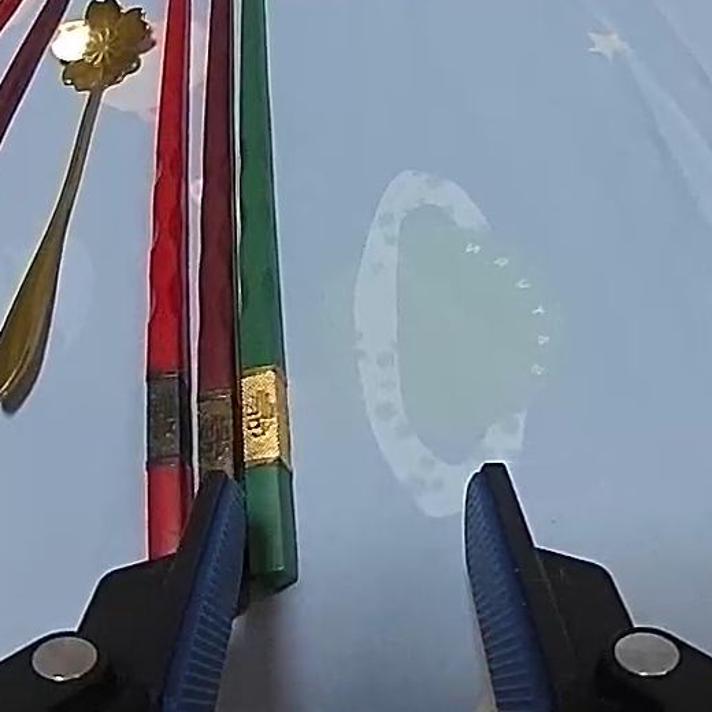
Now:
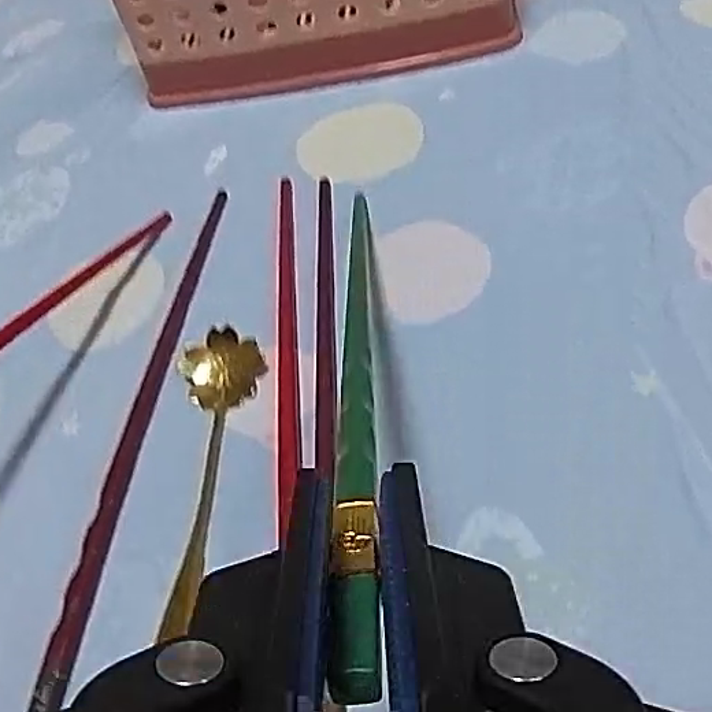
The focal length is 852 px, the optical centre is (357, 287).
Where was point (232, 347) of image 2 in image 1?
[113, 19]
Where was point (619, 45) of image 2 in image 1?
out of view
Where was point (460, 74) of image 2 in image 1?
out of view
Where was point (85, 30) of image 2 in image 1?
out of view
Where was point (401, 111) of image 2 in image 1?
out of view
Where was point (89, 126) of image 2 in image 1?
out of view
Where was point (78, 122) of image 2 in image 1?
out of view
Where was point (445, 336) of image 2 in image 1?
out of view
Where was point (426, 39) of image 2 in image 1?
out of view
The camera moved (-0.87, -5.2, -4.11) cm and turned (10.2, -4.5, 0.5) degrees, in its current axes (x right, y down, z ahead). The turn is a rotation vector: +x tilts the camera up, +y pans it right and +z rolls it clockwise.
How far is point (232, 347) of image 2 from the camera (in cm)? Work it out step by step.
Same point in image 1: (113, 19)
Lens distortion: too large to triangulate
Depth ≈ 26.9 cm
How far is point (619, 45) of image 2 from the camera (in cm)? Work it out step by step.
Same point in image 1: out of view, so can't triangulate
Depth ≈ 35.2 cm
